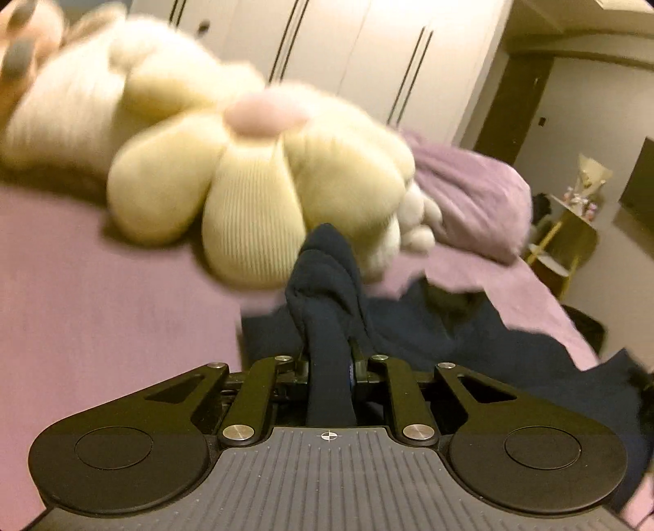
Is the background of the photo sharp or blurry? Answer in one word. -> Blurry
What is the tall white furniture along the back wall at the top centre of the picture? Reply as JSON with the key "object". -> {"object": "wardrobe"}
camera distance: the pink bed at [102, 311] less than the cream flower-shaped plush at [253, 180]? Write 1 for yes and 0 for no. -> 1
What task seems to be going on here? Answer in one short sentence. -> The gripper seems to be handling a dark navy piece of clothing or cloth on a bed.
